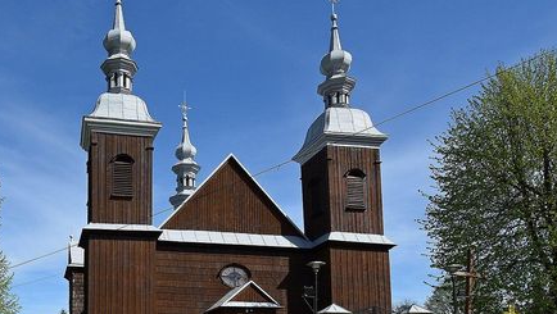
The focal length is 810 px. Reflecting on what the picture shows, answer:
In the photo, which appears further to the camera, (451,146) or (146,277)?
(451,146)

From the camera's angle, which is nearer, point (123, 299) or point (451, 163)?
point (123, 299)

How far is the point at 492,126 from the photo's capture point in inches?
1216

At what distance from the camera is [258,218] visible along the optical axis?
1239 inches

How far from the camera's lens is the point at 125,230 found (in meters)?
27.7

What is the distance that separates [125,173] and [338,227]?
26.4 feet

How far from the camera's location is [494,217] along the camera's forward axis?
30809 mm

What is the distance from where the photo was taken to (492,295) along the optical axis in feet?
99.1

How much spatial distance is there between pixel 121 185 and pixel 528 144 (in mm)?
14791

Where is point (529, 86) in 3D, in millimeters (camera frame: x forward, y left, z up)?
(30309, -9309, 2615)

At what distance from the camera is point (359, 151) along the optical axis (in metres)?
31.0

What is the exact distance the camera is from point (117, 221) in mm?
27974

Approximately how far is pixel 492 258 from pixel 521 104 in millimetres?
5830

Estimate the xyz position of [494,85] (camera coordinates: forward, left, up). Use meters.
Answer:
(31.70, -8.40, 2.79)

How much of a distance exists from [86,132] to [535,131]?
16.4 m

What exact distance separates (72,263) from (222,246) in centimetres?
1370

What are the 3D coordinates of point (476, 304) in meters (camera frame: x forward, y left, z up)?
(30.39, -7.44, -5.55)

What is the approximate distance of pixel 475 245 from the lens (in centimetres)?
3096

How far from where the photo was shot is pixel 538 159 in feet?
97.5

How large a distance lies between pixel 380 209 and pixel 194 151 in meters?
29.4
